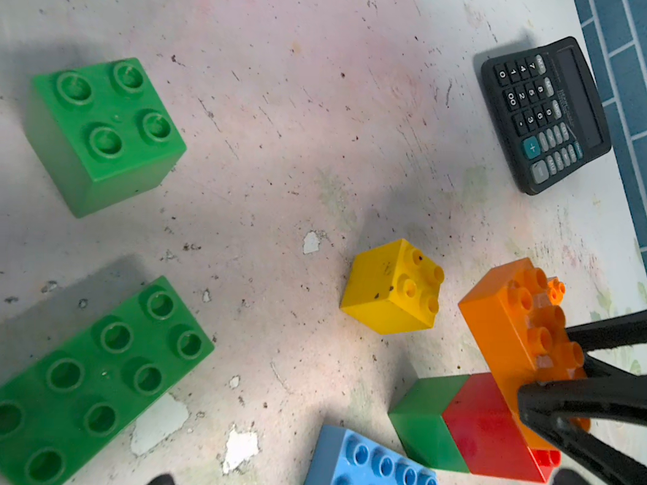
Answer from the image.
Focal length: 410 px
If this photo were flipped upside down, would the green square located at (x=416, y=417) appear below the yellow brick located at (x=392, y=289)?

no

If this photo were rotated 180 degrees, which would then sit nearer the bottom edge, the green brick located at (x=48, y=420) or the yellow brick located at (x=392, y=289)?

the yellow brick

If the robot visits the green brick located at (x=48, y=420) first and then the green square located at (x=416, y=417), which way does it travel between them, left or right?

right

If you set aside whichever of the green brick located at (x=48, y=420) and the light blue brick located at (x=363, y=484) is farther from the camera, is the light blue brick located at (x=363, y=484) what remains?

no

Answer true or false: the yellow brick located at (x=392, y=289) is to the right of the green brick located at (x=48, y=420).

true

